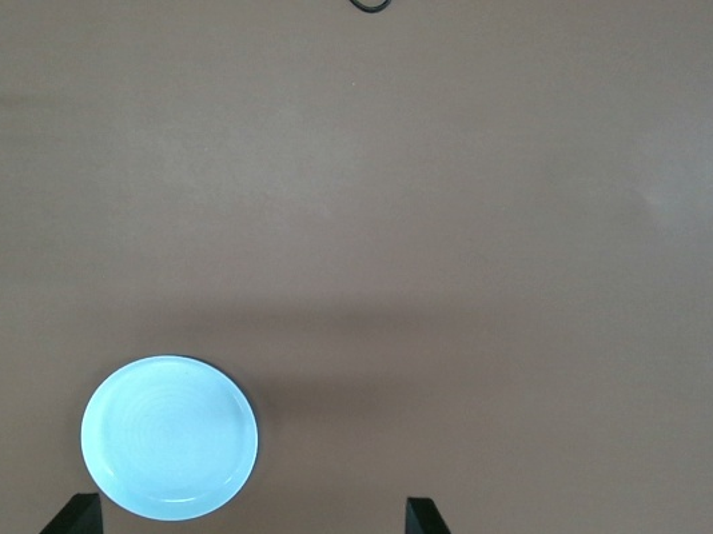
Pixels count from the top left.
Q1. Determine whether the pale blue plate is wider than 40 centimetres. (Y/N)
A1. N.

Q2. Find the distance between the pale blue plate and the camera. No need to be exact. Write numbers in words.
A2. Fifty-six centimetres.

